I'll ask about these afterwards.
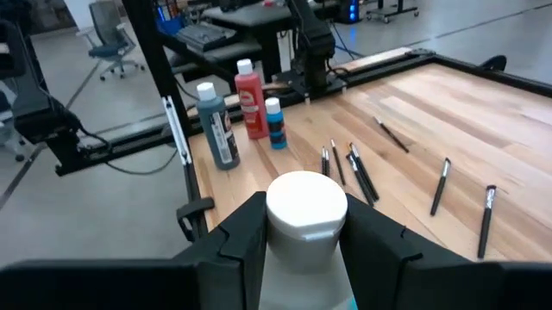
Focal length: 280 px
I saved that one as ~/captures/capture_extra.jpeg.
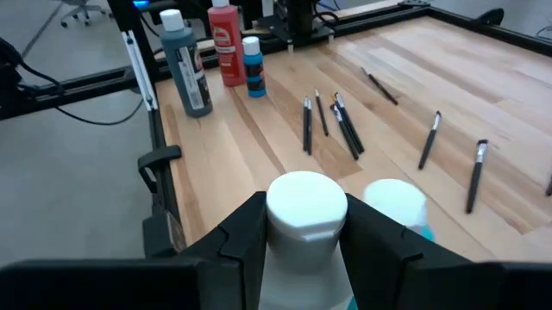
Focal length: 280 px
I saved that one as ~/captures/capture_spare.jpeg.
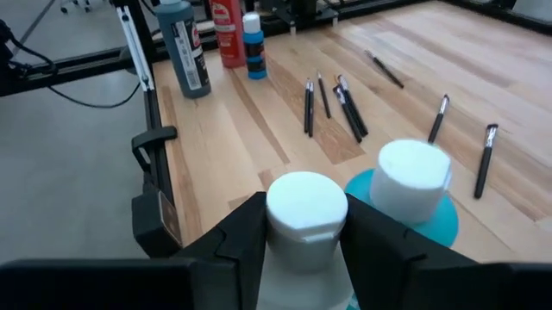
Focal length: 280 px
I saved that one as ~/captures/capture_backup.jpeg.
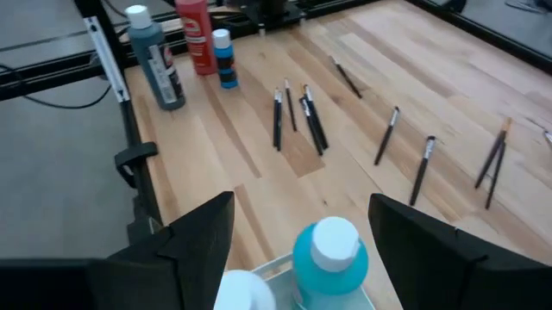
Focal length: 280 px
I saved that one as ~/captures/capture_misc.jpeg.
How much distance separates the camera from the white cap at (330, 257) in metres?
0.155
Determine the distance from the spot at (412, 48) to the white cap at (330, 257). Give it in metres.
0.585
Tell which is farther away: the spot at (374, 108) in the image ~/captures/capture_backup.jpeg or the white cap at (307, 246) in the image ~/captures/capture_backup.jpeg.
spot at (374, 108) in the image ~/captures/capture_backup.jpeg
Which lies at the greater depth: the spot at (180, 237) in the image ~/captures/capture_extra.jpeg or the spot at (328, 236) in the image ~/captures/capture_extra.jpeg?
spot at (180, 237) in the image ~/captures/capture_extra.jpeg
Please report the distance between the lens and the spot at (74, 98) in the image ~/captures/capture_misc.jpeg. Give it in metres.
1.831
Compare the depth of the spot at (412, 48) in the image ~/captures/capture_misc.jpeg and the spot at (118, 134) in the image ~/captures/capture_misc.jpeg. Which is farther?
spot at (118, 134) in the image ~/captures/capture_misc.jpeg
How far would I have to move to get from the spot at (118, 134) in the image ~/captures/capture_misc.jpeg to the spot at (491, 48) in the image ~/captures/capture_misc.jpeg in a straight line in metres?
1.717
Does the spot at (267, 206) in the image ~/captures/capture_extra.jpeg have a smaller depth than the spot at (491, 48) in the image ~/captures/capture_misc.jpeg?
Yes
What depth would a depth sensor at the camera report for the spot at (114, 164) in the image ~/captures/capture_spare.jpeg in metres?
1.670
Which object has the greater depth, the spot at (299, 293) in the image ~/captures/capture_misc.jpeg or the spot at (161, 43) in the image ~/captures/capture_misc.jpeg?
spot at (161, 43) in the image ~/captures/capture_misc.jpeg
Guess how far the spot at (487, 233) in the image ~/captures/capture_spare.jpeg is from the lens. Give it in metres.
0.284
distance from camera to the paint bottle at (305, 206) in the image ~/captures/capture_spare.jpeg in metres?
0.092
